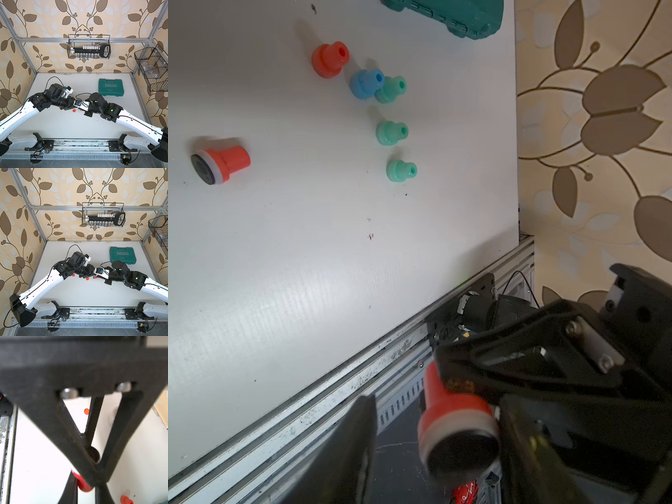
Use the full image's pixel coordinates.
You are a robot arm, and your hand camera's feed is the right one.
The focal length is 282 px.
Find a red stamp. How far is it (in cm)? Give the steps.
Position in the image: (330, 59)
Opposite edges: (316, 72), (344, 44)
Span in pixels = √((344 - 316)² + (72 - 44)²) = 40 px
Real span ≈ 4.0 cm
Depth = focal length · real span / span in pixels = 282 · 4.0 / 40 = 28.2 cm
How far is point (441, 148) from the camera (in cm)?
43.7
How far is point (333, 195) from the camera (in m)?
0.317
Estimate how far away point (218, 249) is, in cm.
24.6
